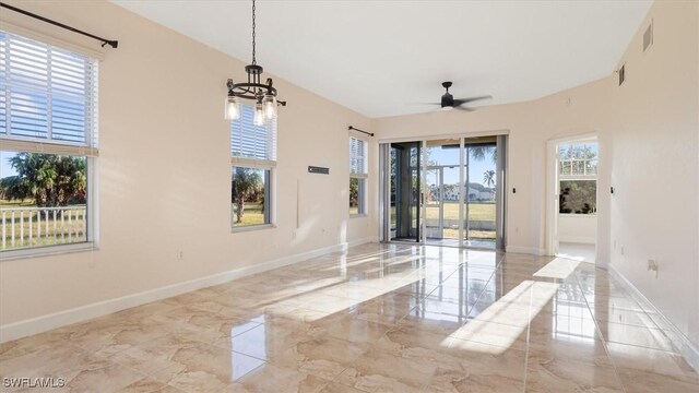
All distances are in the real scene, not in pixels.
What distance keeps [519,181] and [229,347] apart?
6249 millimetres

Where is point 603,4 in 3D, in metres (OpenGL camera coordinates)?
(2.51, 1.90, -3.46)

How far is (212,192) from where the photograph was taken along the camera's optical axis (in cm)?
452

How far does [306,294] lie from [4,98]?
3.25 metres

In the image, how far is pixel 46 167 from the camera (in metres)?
3.13

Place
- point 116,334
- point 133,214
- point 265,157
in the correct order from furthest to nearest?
point 265,157 → point 133,214 → point 116,334

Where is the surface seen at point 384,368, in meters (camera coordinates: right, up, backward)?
(0.24, -1.18, -2.40)

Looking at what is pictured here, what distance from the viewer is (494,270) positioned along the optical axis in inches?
213

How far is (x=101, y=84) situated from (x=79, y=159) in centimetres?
75

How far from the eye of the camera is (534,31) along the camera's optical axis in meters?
3.98

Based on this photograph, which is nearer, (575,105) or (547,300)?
(547,300)

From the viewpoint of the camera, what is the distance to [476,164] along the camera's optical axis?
25.3 ft

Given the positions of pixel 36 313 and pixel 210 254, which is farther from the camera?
pixel 210 254

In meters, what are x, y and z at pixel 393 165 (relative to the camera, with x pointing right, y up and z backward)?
(1.08, 0.76, -8.53)

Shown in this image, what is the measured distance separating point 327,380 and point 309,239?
4.12m

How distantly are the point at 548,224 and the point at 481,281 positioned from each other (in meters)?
2.87

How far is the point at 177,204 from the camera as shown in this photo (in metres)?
4.07

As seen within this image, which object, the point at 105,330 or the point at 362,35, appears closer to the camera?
the point at 105,330

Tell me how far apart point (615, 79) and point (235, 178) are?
5634mm

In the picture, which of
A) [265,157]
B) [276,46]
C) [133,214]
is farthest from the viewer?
[265,157]

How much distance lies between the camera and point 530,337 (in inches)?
114

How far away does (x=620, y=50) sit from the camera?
14.9 ft

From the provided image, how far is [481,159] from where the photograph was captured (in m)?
7.69
